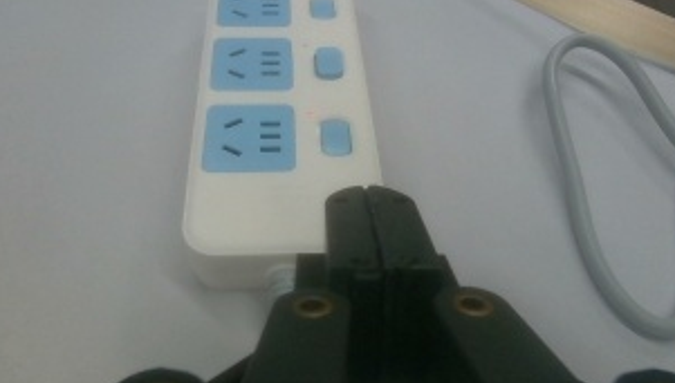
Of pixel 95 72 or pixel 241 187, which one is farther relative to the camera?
pixel 95 72

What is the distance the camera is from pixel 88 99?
230 millimetres

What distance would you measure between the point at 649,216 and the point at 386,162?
0.385ft

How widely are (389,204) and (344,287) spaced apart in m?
0.03

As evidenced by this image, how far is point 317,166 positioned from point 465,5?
17.9 cm

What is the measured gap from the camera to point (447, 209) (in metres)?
0.21

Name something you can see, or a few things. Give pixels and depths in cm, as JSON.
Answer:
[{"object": "power strip", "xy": [276, 115], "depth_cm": 19.3}]

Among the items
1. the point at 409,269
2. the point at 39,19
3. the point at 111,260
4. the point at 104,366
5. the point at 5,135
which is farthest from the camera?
the point at 39,19

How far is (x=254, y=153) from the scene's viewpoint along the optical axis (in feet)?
0.60

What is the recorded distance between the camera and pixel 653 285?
19.7 cm

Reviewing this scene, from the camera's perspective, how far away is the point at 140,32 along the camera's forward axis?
261mm

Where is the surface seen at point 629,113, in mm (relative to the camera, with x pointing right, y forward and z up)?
(150, 255, 40)

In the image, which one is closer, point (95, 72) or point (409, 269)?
point (409, 269)

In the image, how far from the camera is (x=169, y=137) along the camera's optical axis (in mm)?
220

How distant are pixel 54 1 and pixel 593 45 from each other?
11.69 inches

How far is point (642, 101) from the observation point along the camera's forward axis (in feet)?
0.85

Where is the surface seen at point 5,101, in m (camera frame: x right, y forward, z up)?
(-0.158, 0.225, 0.043)

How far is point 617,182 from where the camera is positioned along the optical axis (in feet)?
0.75
